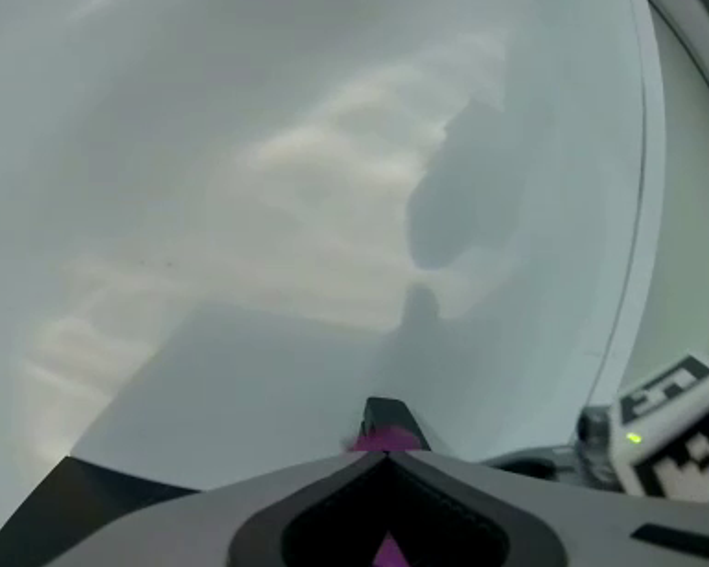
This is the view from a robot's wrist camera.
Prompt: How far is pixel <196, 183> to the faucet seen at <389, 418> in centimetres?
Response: 30.3 centimeters.

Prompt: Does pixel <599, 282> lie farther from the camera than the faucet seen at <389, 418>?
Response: Yes.

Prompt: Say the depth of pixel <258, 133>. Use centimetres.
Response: 26.1 centimeters.

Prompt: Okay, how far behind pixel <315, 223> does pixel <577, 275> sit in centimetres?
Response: 6.1 centimeters.

